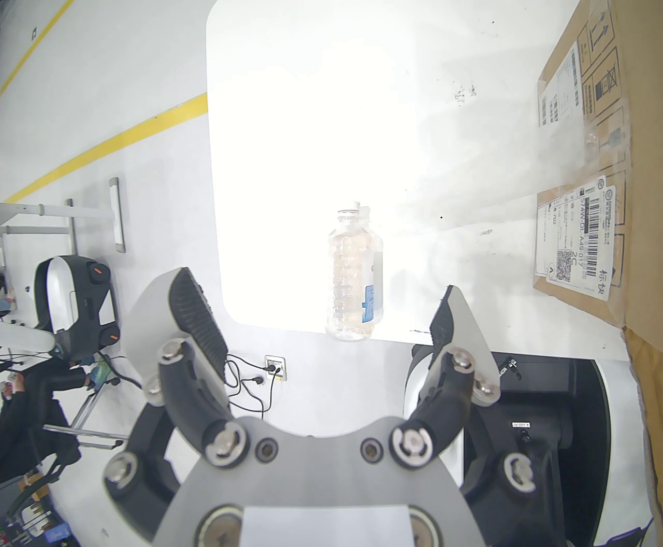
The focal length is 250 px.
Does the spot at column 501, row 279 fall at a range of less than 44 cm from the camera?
Yes
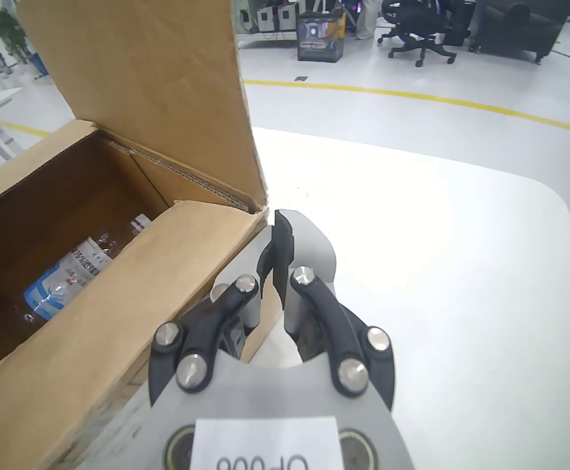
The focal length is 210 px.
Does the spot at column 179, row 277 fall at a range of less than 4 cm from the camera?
No
